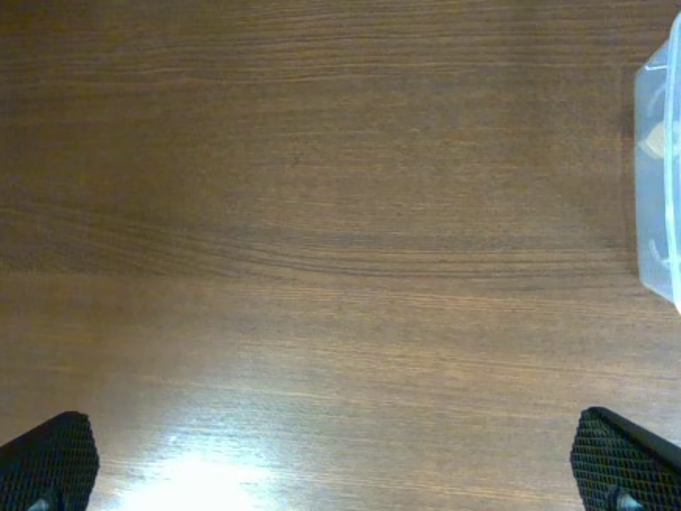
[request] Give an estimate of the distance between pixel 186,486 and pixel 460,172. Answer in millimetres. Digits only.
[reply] 386
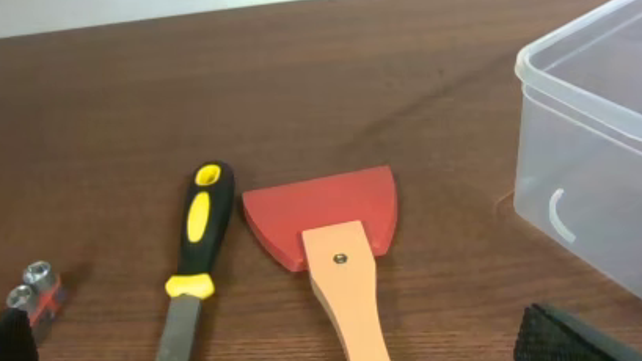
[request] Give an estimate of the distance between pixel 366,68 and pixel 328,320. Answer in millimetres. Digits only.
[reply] 254
